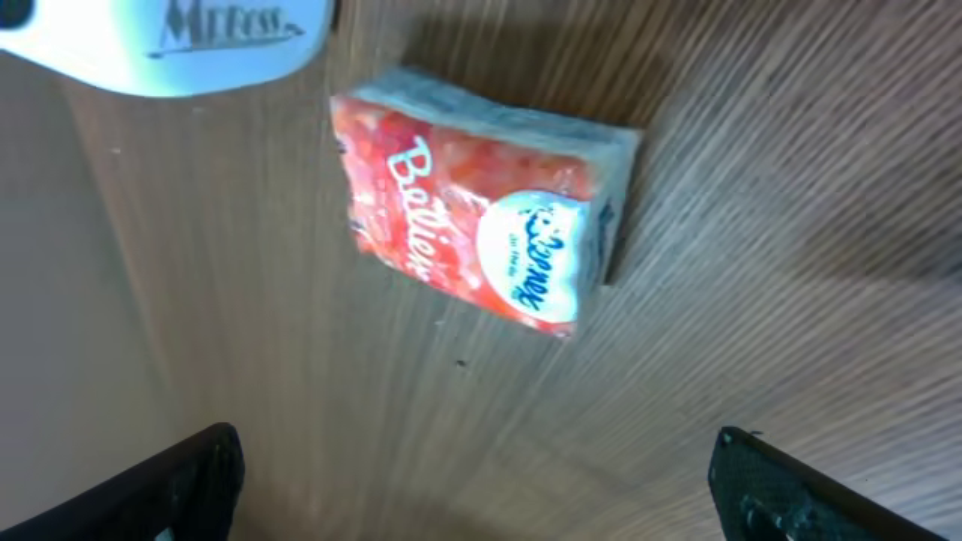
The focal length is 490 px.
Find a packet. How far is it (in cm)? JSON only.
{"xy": [481, 203], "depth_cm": 10.6}
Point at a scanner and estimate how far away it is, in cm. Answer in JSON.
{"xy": [166, 36], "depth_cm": 10.8}
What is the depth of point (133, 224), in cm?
30.2
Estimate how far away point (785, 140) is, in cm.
10.1
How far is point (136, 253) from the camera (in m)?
0.32
